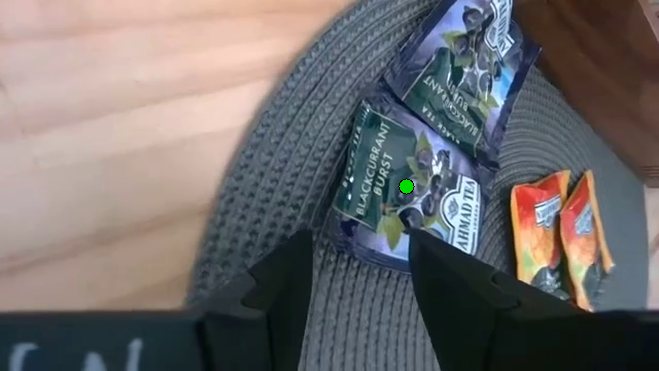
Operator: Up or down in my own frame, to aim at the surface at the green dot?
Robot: Needs to go up.
